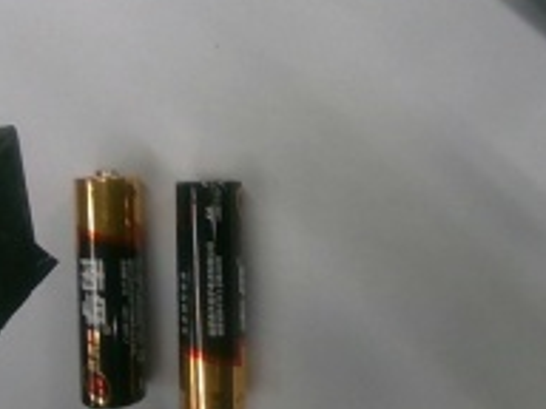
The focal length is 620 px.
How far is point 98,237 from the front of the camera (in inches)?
5.12

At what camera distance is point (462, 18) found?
12.8 centimetres

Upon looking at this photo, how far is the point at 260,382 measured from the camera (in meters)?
0.140

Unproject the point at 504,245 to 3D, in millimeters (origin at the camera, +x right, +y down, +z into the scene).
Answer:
(49, 8, 130)

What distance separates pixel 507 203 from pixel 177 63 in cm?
7.8

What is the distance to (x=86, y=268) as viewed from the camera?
13.1 centimetres

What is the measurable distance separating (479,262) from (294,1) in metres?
0.069

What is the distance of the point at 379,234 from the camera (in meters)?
0.134

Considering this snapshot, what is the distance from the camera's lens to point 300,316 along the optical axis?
5.41 inches

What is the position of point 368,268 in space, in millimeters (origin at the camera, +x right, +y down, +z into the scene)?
(21, 14, 135)

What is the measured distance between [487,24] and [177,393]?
0.106 meters

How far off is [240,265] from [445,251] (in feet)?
0.143

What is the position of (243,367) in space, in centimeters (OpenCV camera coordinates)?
(-0.6, 3.5, 13.5)

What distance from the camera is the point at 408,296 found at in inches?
5.26

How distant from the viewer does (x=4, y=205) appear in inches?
3.37

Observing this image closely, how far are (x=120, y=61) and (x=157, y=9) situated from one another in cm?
1.4

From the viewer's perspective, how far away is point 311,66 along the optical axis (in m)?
0.134
